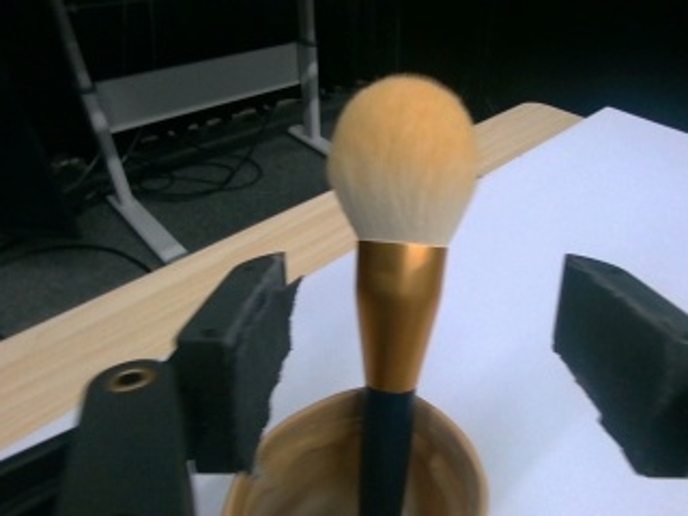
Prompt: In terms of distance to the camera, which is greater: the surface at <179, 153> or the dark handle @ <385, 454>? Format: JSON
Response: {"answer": "surface at <179, 153>"}

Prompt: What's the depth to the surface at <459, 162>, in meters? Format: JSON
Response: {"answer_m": 0.112}

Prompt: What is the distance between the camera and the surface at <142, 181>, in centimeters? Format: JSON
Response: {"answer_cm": 174.3}

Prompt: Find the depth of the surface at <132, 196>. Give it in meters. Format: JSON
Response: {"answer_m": 1.579}

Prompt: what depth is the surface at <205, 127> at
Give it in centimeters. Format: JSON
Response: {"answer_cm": 207.0}

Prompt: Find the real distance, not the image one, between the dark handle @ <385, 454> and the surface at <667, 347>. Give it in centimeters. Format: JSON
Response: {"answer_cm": 9.7}

